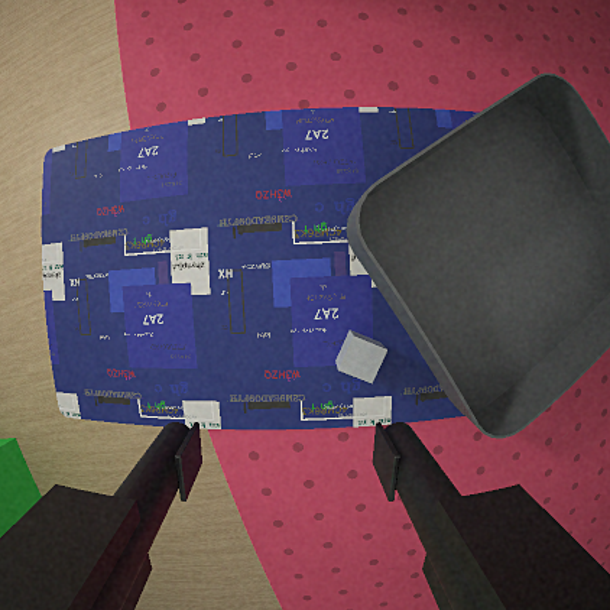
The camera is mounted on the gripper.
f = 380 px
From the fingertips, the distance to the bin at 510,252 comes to 301 millimeters.
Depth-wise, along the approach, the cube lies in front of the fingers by 174 millimeters.
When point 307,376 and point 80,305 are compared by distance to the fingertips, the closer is point 307,376.
